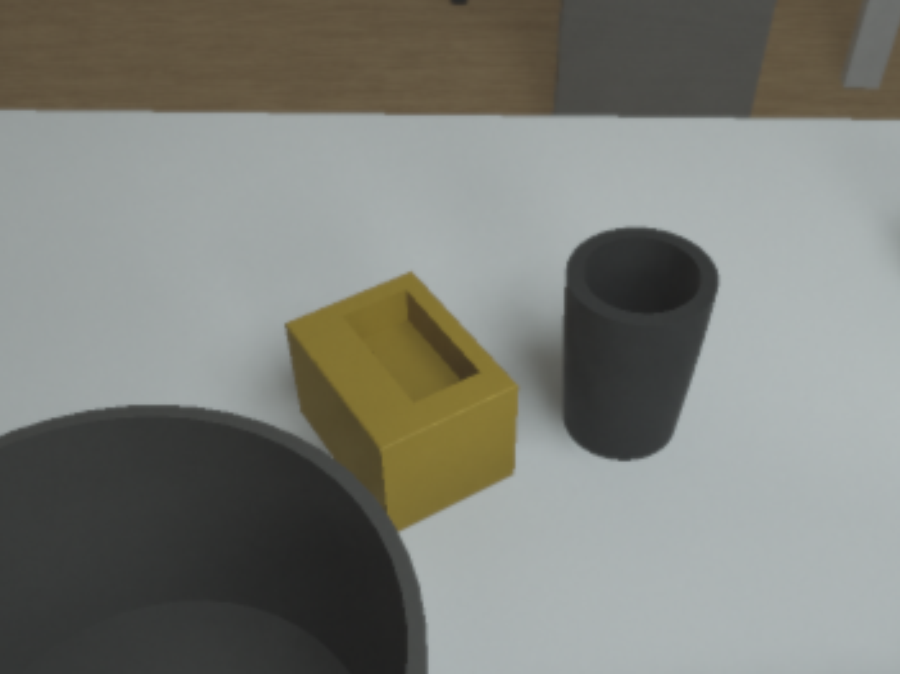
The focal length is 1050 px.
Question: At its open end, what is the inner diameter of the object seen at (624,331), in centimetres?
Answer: 3 centimetres

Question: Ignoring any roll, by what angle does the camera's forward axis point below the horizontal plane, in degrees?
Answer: 44 deg

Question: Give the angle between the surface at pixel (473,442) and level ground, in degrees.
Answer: 90 deg

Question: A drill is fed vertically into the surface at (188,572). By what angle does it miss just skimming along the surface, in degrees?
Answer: 17 deg

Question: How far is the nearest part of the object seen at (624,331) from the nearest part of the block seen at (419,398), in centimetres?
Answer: 2 centimetres

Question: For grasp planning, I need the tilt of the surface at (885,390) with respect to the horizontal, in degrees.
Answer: 0 deg

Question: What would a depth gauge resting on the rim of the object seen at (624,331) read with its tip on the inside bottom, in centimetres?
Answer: 6 centimetres

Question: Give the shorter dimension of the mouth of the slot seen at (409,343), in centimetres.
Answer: 2 centimetres

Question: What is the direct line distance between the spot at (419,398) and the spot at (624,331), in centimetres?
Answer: 7 centimetres

